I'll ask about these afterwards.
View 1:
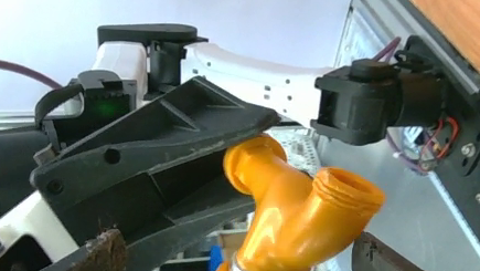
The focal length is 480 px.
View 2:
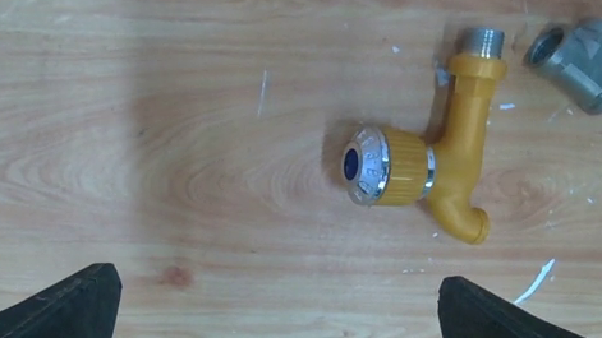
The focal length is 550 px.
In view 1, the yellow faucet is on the right.
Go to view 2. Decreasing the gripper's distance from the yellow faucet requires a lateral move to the right.
